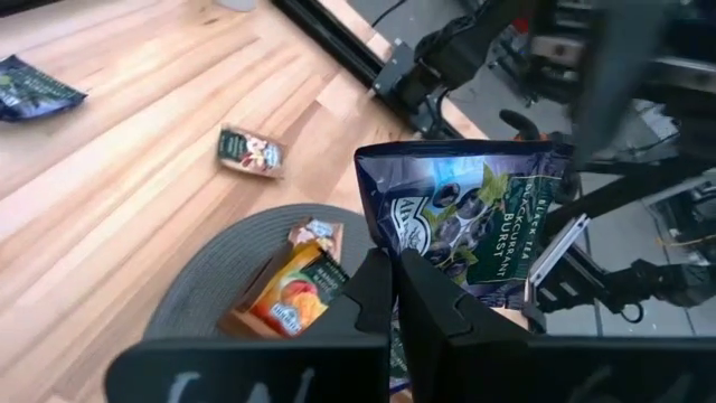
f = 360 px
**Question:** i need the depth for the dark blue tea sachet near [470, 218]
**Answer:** 111 millimeters

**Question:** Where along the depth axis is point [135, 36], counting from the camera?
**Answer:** 395 millimeters

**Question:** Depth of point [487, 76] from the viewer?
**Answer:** 3412 millimeters

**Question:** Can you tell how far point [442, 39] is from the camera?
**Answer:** 529 millimeters

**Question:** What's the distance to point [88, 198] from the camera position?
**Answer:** 297 millimeters

